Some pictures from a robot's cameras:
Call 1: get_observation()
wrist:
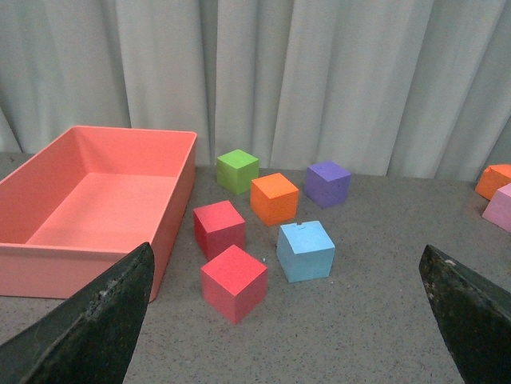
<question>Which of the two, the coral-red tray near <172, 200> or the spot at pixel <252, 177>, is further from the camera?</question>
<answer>That's the spot at pixel <252, 177>.</answer>
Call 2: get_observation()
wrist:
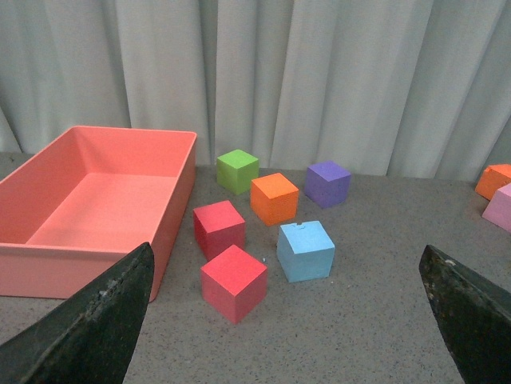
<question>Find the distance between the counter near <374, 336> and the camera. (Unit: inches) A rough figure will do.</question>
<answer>I'd say 15 inches.</answer>
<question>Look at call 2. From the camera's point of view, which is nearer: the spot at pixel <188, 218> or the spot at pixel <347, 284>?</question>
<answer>The spot at pixel <347, 284>, it seems.</answer>
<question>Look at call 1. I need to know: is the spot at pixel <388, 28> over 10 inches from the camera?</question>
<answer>yes</answer>
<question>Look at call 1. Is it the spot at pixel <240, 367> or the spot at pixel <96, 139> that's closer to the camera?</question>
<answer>The spot at pixel <240, 367> is in front.</answer>
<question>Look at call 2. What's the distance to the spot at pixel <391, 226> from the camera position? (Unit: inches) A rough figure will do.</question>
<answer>I'd estimate 23 inches.</answer>
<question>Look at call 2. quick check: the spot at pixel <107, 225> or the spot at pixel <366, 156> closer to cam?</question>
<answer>The spot at pixel <107, 225> is nearer the lens.</answer>
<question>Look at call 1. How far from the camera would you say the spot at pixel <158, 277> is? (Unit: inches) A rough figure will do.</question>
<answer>The camera is 16 inches from the spot at pixel <158, 277>.</answer>
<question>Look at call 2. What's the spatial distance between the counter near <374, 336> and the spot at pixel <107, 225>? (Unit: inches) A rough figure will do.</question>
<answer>Straight line: 17 inches.</answer>
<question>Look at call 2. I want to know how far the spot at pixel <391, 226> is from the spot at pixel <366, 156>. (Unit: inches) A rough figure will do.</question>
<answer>Best guess: 7 inches.</answer>
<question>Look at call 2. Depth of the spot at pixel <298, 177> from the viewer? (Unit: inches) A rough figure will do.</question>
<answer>Close to 27 inches.</answer>
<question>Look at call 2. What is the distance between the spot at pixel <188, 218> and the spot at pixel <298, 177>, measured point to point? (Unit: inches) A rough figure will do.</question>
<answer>The distance is about 10 inches.</answer>
